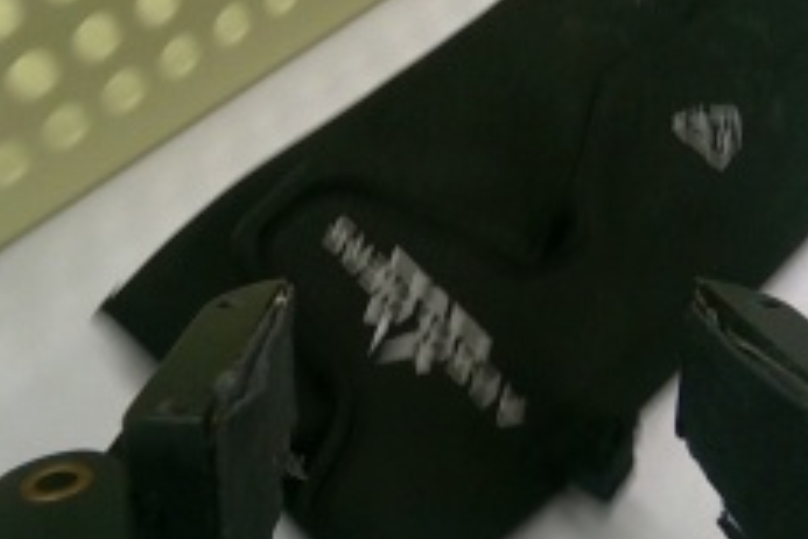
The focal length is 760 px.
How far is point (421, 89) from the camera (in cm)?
17.5
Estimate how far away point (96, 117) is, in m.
0.170
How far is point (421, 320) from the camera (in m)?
0.141
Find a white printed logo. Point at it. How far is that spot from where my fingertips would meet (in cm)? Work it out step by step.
Where the fingertips would meet: at (485, 337), depth ≈ 11.2 cm
White printed logo: at (445, 337), depth ≈ 14.0 cm
Ahead = object depth - fingertip depth = 14.0 - 11.2 = 2.8 cm
Right of the fingertips ≈ -0.5 cm
Down from the fingertips ≈ 0.2 cm
Distance = sqrt(ahead^2 + right^2 + down^2) = sqrt(2.8^2 + (-0.5)^2 + 0.2^2) = 2.9 cm
